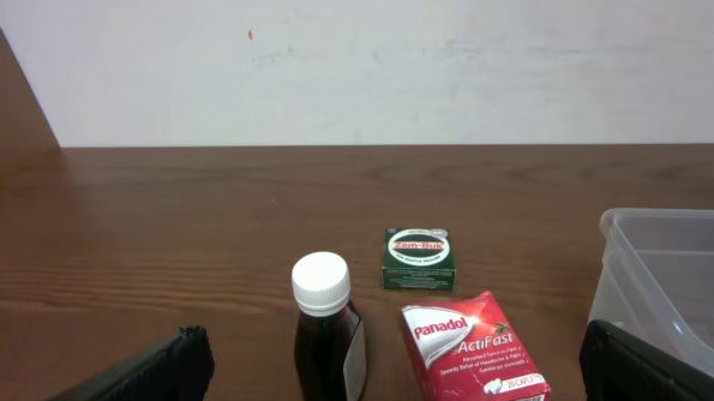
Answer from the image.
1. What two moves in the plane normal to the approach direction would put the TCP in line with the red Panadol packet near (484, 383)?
You'd go 58 mm right and 122 mm down.
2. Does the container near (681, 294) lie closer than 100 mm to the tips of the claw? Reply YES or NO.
NO.
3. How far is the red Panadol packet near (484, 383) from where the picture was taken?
I'd say 228 mm.
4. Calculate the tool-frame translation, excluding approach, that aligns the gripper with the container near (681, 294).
Move 218 mm right and 113 mm down.
